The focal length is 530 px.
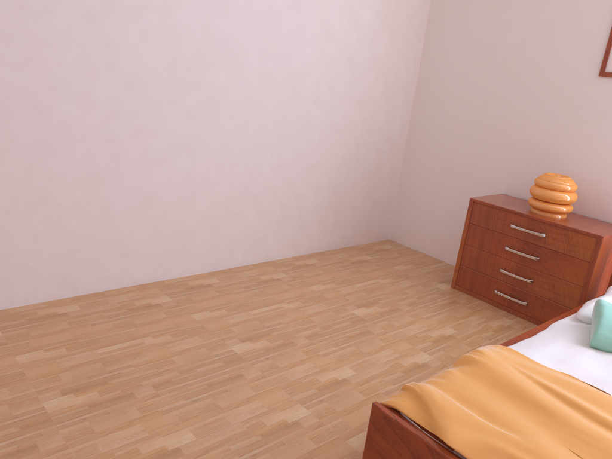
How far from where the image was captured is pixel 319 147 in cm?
359

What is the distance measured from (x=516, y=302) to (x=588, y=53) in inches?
60.6

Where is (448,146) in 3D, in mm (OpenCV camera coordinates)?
(1052, -611, 3913)

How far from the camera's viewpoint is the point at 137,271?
2962mm

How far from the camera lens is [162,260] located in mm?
3047

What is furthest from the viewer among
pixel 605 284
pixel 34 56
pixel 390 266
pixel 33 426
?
pixel 390 266

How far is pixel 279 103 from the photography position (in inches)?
128

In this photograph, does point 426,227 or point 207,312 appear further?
point 426,227

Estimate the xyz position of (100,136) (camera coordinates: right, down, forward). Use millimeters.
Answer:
(-1009, -457, 2604)

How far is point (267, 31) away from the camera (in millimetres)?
3055

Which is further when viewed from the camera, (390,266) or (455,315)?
(390,266)

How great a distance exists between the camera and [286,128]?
336 centimetres

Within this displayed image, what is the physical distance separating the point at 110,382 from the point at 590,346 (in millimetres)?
1964

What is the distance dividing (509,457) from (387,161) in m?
2.90

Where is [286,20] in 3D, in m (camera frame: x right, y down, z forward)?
(-0.11, -1.23, 3.12)

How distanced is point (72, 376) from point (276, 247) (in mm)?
1729

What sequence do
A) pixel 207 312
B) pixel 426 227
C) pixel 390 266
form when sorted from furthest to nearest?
pixel 426 227, pixel 390 266, pixel 207 312

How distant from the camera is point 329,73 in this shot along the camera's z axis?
3.45m

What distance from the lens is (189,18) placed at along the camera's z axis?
2.72 metres

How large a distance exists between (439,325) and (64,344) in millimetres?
1916

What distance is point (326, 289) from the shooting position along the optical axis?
3252 millimetres

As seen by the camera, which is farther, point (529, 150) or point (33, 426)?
point (529, 150)

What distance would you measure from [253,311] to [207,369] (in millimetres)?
618
